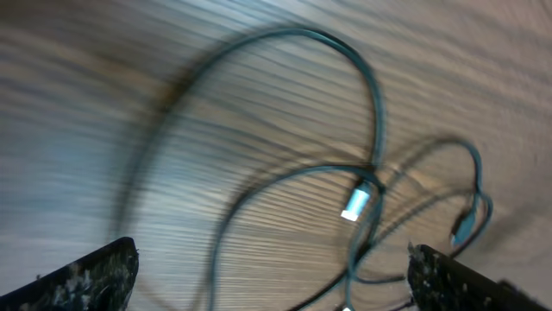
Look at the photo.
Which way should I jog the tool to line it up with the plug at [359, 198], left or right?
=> Right.
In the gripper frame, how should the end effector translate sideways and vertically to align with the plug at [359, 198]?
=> Right: 58 mm, down: 40 mm.
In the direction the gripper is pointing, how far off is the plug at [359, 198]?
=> 91 mm.
